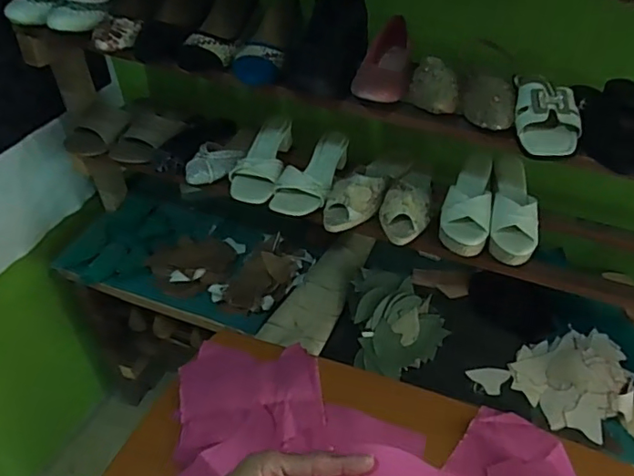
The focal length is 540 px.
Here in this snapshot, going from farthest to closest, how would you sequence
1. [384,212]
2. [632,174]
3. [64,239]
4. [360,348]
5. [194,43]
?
[64,239], [360,348], [384,212], [194,43], [632,174]

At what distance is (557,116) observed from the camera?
2.418 ft

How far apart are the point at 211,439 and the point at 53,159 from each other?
741mm

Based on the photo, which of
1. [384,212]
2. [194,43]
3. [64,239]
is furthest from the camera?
[64,239]

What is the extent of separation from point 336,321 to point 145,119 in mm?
554

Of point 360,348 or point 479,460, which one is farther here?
point 360,348

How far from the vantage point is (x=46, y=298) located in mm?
1293

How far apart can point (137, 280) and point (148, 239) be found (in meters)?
0.124

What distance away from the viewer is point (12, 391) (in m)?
1.298

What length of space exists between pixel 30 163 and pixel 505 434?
1.049 m

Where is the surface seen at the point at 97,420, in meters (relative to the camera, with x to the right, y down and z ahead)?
(-0.609, 0.509, 1.550)

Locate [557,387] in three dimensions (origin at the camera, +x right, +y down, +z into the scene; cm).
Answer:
(44.0, 27.3, 96.0)

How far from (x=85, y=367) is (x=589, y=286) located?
129.8cm

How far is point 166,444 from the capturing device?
811 millimetres

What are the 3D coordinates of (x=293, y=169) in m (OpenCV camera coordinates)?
(-0.042, -0.127, 1.002)

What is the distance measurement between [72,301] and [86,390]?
304 millimetres

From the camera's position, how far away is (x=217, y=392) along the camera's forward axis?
867mm

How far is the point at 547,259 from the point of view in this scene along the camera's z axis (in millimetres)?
1226

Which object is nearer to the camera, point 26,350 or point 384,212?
point 384,212

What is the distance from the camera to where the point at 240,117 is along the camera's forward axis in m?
1.283

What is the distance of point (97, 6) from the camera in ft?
3.018

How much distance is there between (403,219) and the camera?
0.917 meters

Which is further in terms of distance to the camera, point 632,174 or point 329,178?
point 329,178
